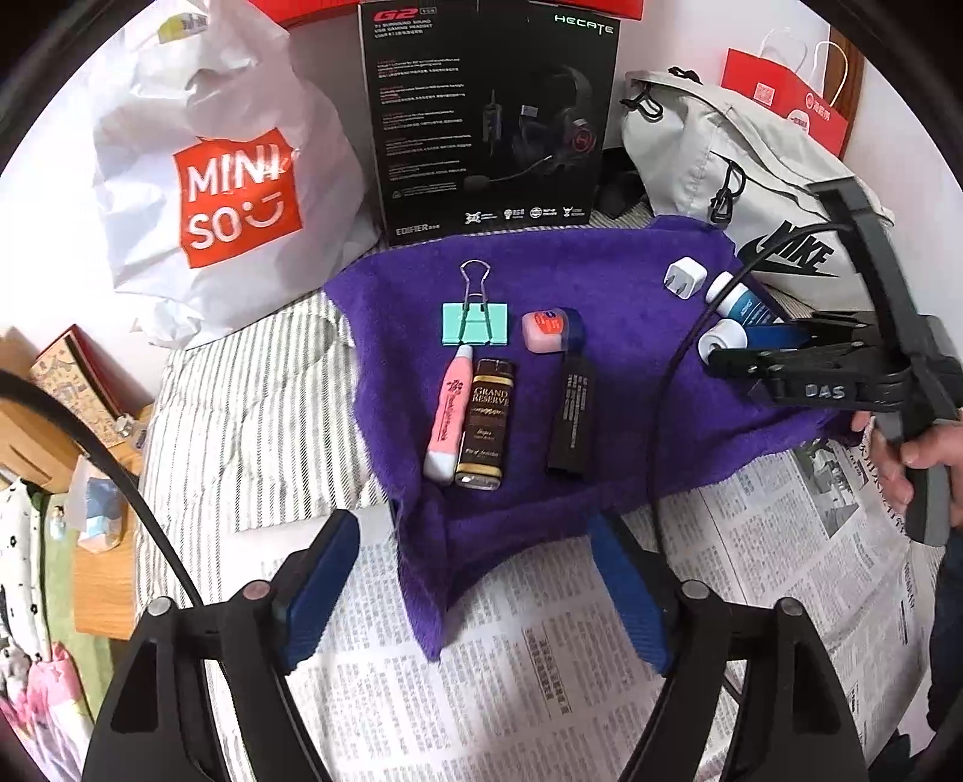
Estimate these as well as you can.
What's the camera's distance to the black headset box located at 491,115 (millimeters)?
224 millimeters
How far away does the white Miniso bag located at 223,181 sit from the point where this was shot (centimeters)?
14.8 centimeters
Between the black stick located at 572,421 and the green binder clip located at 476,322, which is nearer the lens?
The black stick
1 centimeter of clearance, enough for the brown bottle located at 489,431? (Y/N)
N
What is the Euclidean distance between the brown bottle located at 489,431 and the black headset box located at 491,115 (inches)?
10.0 inches
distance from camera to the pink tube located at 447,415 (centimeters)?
19.3 centimeters
